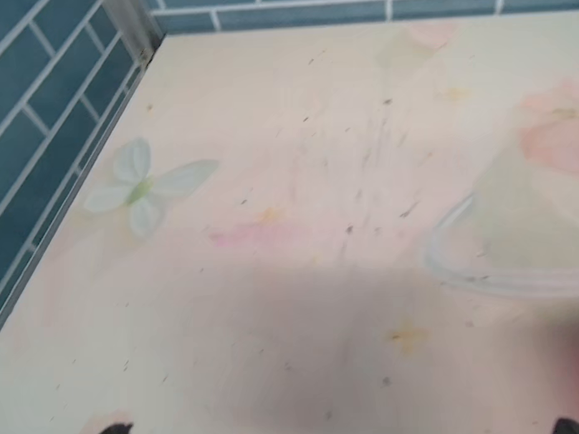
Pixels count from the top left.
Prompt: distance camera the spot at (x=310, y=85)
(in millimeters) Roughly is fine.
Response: 406 millimetres

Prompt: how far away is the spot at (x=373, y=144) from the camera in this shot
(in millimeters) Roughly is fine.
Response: 344 millimetres

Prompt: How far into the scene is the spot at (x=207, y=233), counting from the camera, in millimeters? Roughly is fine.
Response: 335 millimetres

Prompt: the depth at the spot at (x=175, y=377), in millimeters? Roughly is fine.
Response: 278 millimetres

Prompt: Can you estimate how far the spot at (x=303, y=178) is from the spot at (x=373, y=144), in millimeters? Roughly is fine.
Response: 65 millimetres

